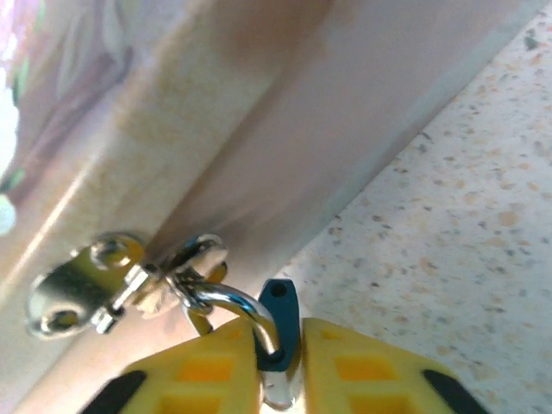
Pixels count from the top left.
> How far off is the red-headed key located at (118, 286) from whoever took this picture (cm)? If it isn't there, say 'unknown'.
unknown
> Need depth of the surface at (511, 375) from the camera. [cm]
8.5cm
